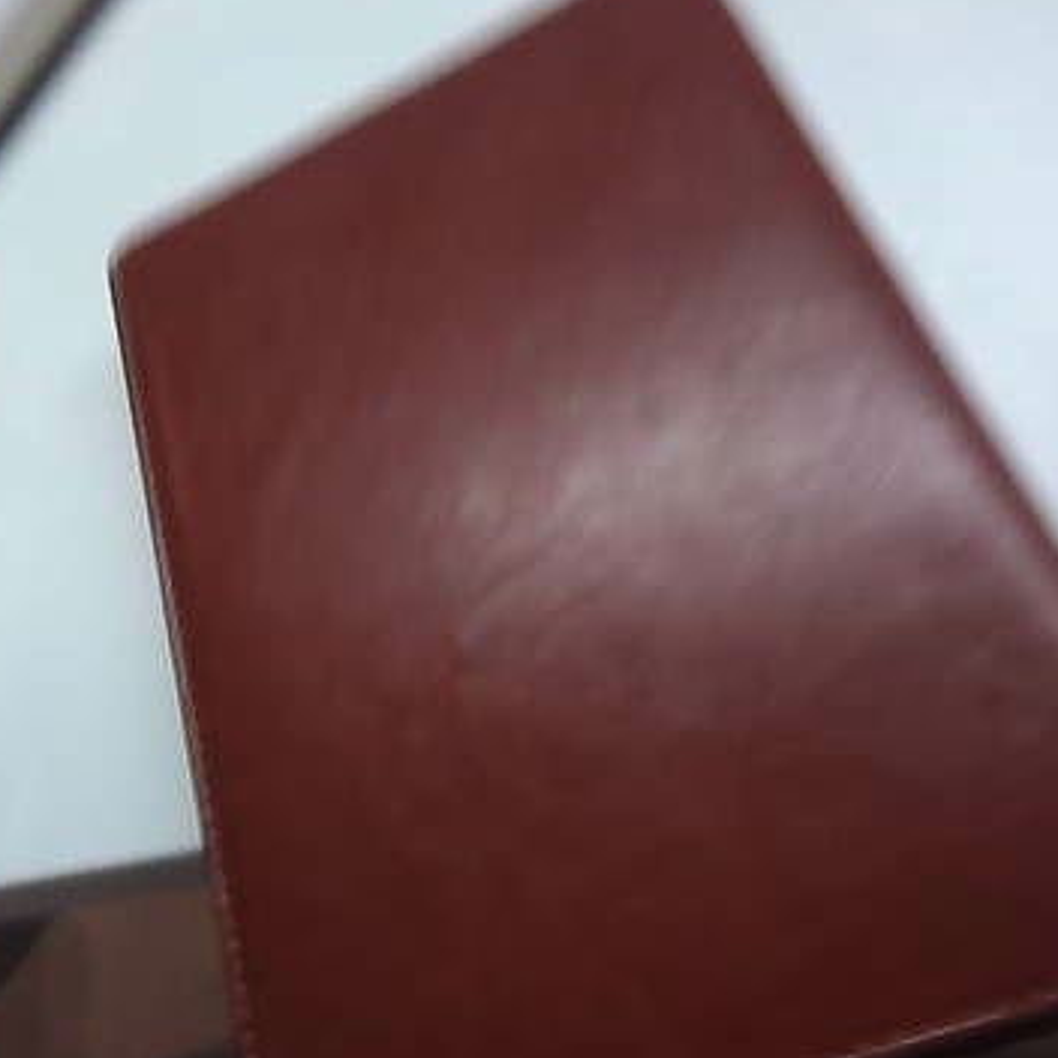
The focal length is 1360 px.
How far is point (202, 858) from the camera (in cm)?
27.2
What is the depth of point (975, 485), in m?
0.206
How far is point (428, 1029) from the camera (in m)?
0.211
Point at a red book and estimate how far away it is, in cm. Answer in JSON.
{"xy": [644, 617], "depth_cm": 22.1}
